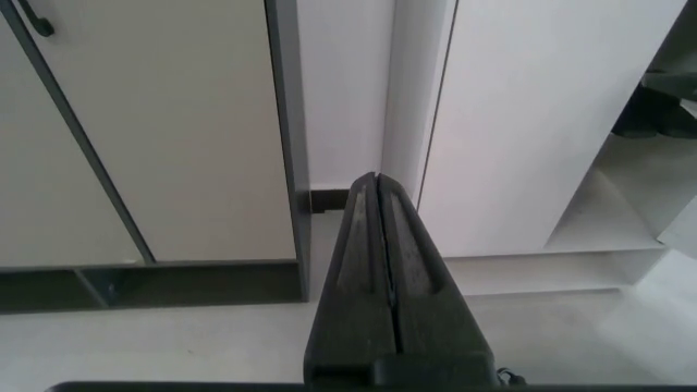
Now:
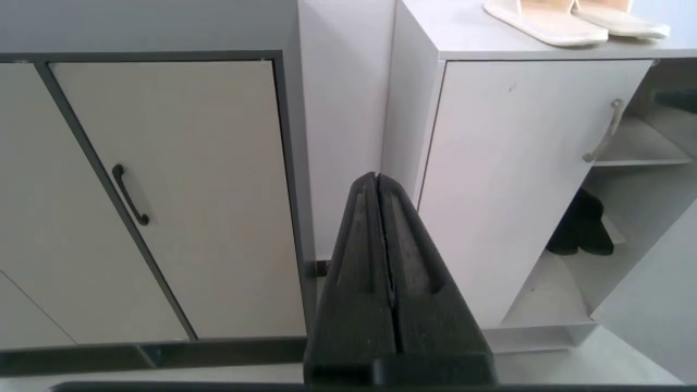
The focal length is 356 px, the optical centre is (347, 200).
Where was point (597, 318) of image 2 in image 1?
[667, 240]
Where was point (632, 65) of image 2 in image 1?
out of view
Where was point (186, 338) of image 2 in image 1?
[140, 260]
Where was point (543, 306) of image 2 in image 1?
[596, 229]
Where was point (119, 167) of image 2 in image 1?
out of view
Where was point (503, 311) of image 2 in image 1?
[551, 225]
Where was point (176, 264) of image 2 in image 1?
[112, 127]
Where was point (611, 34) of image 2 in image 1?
out of view
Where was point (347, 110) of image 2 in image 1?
out of view
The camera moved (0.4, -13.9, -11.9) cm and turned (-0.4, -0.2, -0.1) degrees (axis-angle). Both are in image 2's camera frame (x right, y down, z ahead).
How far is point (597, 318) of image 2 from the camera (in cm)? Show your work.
In image 1: (667, 240)
Lens distortion: small
Without the rotation = (667, 240) rotated by (0.4, 0.2, 0.1) degrees = (669, 238)
Parallax in y = 238 − 318 = -80 px
Pixels from centre = 238 − 200 = 38 px
Depth = (focal length × move down − pixels from centre × move ahead) ÷ parallax = (356 × (-13.9) − 38 × (-11.9)) ÷ (-80) = (-4948.4 − (-452.2)) ÷ (-80) = -4496.2 ÷ (-80) = 56.2 cm
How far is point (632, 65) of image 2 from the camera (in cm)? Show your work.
In image 1: out of view, so can't triangulate
Depth by eye ≈ 28.6 cm
